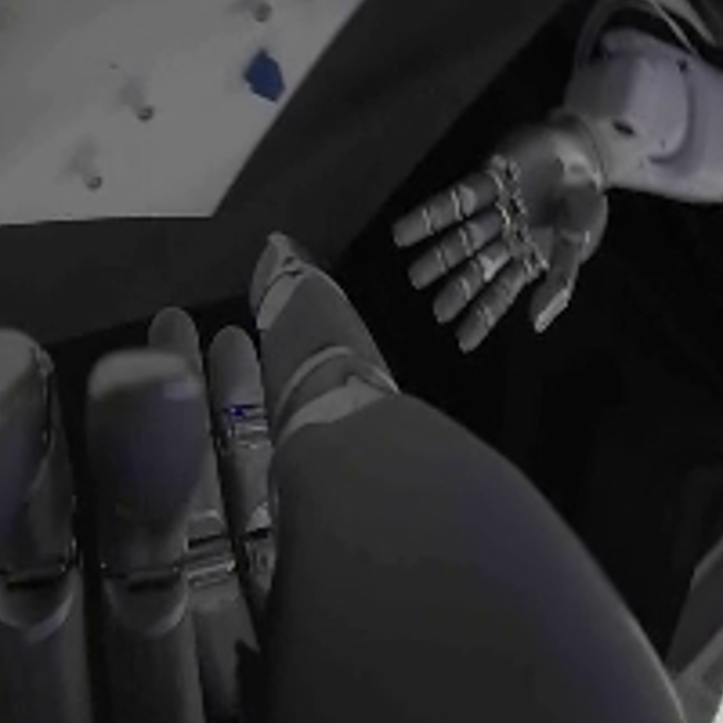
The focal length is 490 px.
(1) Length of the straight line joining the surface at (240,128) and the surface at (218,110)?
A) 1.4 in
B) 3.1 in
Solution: A) 1.4 in
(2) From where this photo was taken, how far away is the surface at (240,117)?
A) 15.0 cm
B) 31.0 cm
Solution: B) 31.0 cm
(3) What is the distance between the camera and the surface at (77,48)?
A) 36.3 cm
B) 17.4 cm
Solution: B) 17.4 cm
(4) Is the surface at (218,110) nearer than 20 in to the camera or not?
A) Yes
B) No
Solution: A) Yes
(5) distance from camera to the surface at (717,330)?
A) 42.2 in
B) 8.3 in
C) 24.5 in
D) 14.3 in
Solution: A) 42.2 in
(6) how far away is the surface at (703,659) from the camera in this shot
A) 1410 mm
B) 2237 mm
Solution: B) 2237 mm
